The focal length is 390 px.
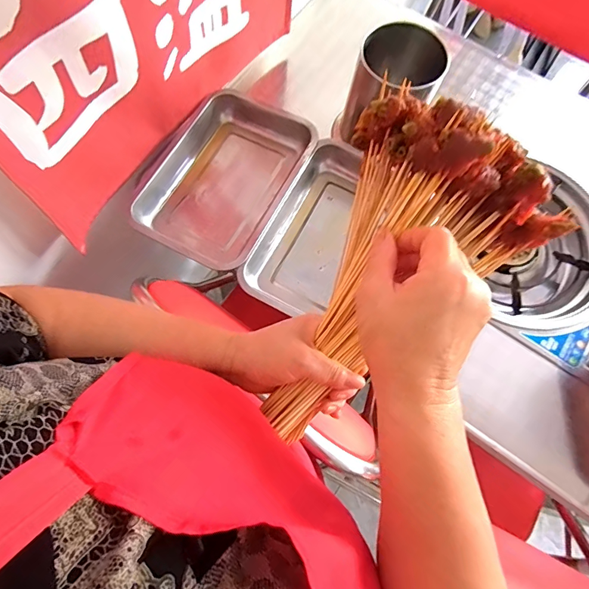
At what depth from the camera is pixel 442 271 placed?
0.762 ft

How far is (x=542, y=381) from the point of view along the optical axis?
64.8 cm

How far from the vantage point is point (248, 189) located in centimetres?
69.0

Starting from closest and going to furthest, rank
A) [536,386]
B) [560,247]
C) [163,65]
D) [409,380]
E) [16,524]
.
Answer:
1. [16,524]
2. [409,380]
3. [163,65]
4. [536,386]
5. [560,247]

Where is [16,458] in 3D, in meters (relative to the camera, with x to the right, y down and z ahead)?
(-0.127, 0.074, 0.167)

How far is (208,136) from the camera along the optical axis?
0.710 meters

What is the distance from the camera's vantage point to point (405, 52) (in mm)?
604

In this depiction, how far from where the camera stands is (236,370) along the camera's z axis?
32.4 centimetres

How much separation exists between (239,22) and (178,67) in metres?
0.141

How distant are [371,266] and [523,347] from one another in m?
0.483

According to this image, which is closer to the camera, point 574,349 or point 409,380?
point 409,380

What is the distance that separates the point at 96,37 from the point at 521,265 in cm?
73.2

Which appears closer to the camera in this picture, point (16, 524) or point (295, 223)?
point (16, 524)

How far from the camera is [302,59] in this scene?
0.830 m

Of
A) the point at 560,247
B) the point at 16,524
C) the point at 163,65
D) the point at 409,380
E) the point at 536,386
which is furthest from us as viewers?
the point at 560,247

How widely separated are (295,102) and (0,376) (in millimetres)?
754

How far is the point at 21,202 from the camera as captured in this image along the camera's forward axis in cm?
50.9

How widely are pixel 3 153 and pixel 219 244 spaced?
1.042 ft

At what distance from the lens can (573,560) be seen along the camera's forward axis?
0.739 metres

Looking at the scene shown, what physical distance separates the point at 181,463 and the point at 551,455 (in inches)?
26.13

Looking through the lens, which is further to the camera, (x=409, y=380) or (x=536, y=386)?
(x=536, y=386)

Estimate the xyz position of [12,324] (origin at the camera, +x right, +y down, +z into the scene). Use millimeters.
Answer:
(-200, 21, 262)

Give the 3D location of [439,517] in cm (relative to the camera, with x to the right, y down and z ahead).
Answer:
(8.5, 13.3, 23.7)
